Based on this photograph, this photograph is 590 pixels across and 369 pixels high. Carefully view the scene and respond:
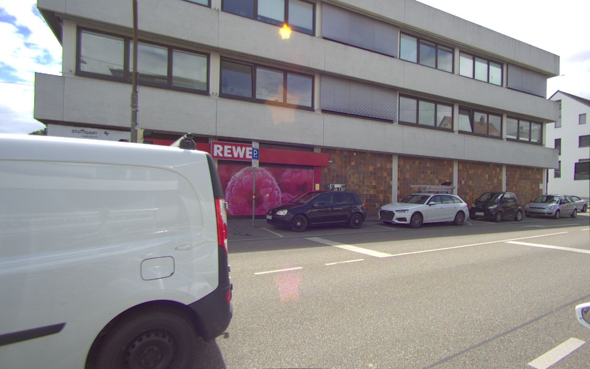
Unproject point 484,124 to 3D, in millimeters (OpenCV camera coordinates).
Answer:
(13393, -4306, 21653)

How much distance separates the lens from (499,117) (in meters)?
22.4

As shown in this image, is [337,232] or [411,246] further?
[337,232]

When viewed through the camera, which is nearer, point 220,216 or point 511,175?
point 220,216

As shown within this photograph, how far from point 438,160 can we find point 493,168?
222 inches

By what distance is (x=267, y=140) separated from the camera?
14416 mm

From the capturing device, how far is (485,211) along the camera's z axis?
625 inches

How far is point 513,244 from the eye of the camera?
836 centimetres

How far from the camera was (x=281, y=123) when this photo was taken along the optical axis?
14.1 m

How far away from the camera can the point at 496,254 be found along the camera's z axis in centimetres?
708

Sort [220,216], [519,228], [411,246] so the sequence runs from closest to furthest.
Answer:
[220,216], [411,246], [519,228]

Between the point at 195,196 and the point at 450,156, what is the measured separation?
20761 millimetres

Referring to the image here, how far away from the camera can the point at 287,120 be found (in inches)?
561

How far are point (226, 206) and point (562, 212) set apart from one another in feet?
79.6

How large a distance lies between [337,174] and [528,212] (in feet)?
43.4

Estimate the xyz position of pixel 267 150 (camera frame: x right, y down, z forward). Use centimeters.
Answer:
(-140, -162, 1411)

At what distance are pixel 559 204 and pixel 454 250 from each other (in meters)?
17.0

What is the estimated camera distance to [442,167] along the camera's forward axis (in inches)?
775

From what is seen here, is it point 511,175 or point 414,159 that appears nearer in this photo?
point 414,159

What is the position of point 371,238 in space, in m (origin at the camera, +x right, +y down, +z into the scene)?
(2.28, 1.53, 9.25)

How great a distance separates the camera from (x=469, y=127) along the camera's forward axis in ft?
69.0

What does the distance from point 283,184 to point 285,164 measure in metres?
0.96

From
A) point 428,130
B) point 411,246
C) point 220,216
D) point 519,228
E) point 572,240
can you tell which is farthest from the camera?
point 428,130
